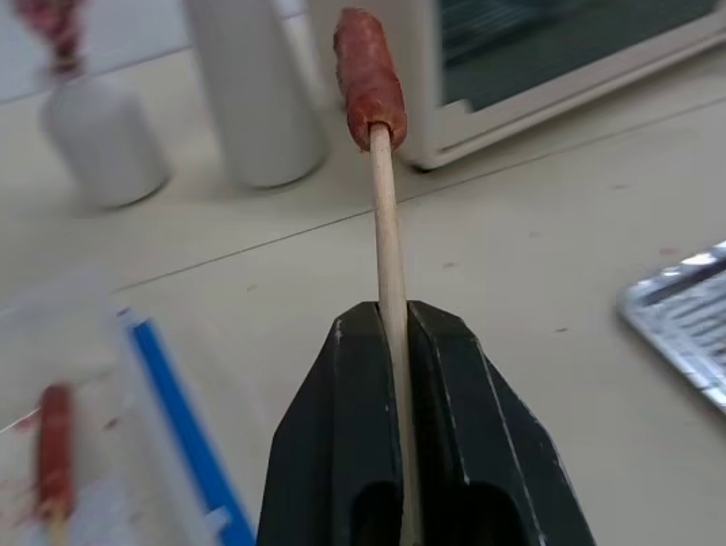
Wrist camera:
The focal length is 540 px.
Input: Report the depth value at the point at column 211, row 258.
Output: ~362 mm
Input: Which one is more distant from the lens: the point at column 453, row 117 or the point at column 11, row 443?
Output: the point at column 453, row 117
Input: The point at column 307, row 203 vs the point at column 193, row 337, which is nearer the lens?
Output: the point at column 193, row 337
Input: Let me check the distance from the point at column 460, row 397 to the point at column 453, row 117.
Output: ~302 mm
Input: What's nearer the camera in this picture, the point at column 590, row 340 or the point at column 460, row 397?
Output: the point at column 460, row 397
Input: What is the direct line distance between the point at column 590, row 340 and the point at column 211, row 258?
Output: ~241 mm
